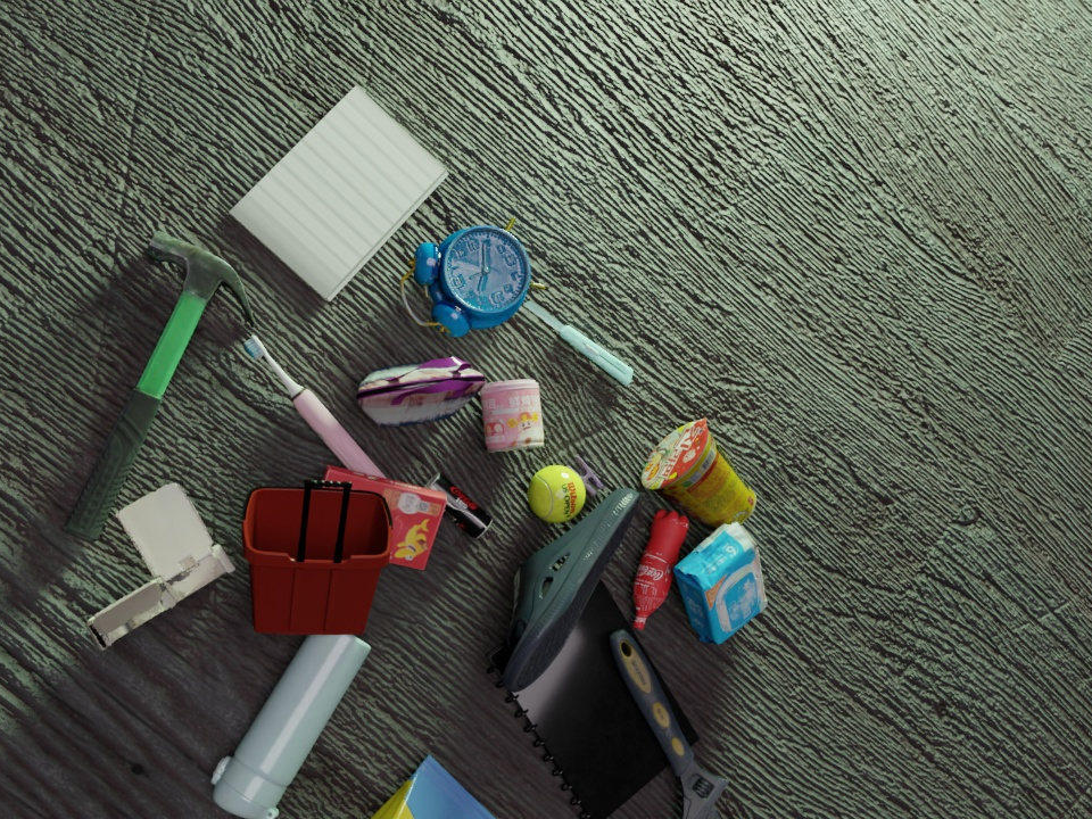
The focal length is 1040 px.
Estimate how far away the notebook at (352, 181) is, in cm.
116.7
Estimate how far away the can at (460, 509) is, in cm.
115.9
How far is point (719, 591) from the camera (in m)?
1.178
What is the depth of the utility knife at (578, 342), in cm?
123.5
